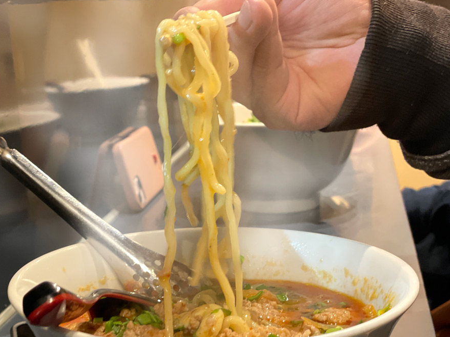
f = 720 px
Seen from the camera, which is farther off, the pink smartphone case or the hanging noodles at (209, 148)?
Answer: pink smartphone case
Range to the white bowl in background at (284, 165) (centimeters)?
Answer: 69.9
